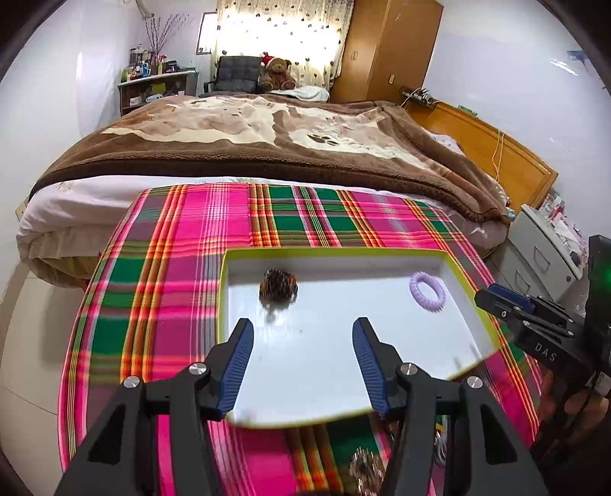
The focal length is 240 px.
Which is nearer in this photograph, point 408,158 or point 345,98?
point 408,158

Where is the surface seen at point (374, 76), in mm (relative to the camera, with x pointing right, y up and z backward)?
(594, 1528, -1408)

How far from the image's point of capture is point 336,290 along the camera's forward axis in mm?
235

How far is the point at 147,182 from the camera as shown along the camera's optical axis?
38.5 centimetres

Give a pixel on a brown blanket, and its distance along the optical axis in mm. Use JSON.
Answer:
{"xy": [248, 134], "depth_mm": 685}

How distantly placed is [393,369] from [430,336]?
0.175 meters

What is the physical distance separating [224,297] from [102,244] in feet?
1.404

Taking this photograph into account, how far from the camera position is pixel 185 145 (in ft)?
1.737

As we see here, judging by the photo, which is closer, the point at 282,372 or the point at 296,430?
the point at 296,430

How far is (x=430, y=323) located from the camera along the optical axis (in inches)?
8.93

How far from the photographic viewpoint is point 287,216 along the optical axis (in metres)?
0.312

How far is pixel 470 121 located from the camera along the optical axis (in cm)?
106.4

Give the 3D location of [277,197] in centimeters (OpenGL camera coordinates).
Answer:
(-3.6, 9.7, -33.8)

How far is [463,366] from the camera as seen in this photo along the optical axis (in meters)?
0.192

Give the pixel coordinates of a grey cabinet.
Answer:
[542, 248]

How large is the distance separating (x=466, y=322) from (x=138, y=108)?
4.706 feet

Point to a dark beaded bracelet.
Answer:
[278,289]

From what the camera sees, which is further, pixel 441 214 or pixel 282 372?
pixel 441 214

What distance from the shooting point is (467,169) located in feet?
2.520

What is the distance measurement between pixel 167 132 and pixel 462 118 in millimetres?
1749

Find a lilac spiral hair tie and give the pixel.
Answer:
(427, 286)
